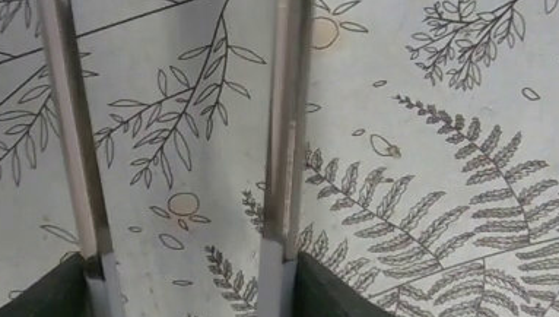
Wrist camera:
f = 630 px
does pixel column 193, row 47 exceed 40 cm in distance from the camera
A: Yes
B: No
B

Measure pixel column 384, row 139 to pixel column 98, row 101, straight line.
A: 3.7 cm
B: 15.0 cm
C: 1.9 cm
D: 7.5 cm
D

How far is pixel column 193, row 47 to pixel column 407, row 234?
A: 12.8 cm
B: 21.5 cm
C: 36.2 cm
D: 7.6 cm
D

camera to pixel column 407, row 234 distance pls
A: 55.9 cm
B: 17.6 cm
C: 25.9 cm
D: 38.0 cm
B

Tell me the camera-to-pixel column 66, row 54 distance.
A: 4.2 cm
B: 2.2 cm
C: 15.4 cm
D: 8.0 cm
C

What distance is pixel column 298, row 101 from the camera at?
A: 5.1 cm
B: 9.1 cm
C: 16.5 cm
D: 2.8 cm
C

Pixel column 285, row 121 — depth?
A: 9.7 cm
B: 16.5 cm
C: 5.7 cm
B

